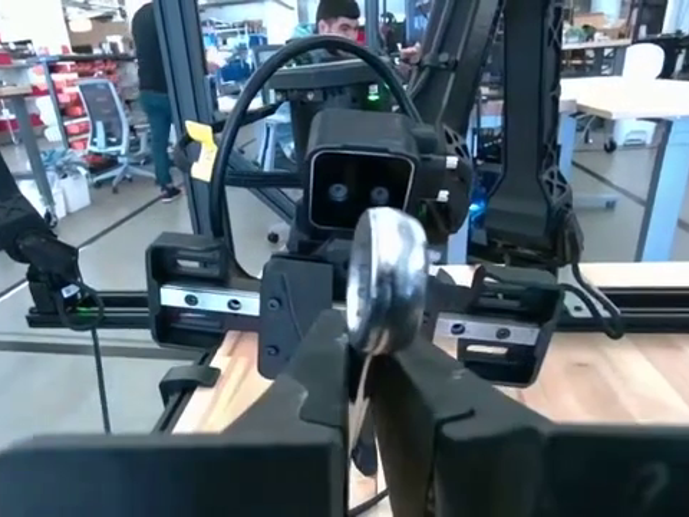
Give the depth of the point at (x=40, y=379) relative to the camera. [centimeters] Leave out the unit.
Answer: 162.0
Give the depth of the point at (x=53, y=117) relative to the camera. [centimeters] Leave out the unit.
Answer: 362.5
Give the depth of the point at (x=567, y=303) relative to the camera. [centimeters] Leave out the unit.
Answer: 54.8
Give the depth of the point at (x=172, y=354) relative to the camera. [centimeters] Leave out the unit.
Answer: 173.4
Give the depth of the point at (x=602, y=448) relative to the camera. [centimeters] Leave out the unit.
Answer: 3.6
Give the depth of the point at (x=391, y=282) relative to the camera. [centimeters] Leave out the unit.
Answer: 7.6
